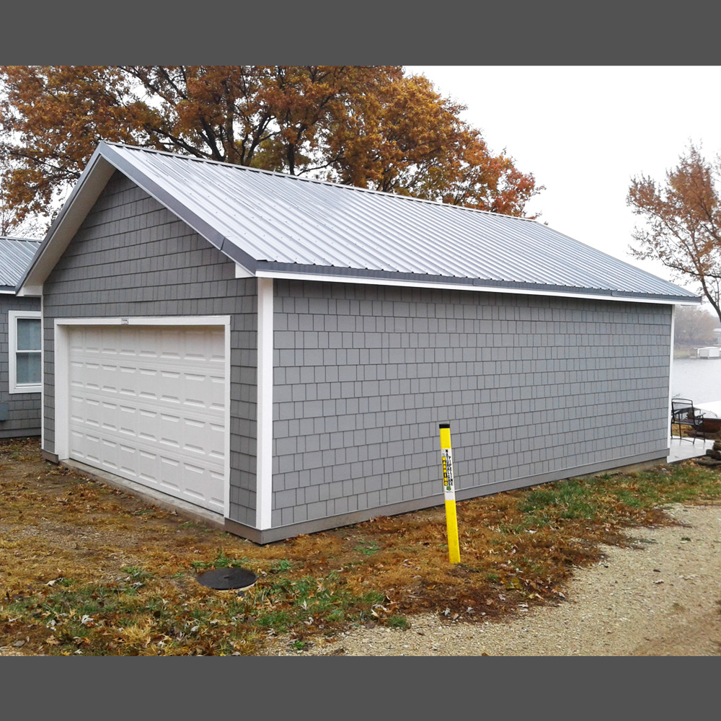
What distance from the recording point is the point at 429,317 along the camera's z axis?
9148mm

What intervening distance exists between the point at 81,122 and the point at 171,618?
19.9 meters

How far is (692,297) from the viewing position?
1284 centimetres

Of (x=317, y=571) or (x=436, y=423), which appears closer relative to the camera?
(x=317, y=571)

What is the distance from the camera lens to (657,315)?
41.7ft

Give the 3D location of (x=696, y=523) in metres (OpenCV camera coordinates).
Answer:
(4.10, 1.99, 8.99)

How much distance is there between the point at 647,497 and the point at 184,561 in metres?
6.70

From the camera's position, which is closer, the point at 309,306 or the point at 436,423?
the point at 309,306

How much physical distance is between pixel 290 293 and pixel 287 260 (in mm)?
460

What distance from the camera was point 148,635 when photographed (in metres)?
5.06

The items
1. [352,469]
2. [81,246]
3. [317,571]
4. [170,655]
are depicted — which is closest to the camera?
[170,655]

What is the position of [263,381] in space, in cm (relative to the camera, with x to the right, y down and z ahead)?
(-98, 22, 746)

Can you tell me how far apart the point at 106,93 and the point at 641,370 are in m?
18.4

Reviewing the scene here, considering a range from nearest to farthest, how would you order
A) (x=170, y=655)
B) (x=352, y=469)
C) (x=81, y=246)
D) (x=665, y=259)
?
(x=170, y=655), (x=352, y=469), (x=81, y=246), (x=665, y=259)

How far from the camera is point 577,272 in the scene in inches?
458

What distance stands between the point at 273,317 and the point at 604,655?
4.33 metres

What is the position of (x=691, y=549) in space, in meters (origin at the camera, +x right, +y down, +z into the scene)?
(3.49, 2.00, 7.77)

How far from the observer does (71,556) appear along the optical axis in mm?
7066

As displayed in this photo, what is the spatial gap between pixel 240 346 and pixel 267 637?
11.2 ft

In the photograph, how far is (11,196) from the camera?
22812 mm

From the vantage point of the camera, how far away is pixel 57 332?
11.8 meters

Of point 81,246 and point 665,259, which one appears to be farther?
point 665,259

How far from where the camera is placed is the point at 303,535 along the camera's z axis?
780cm
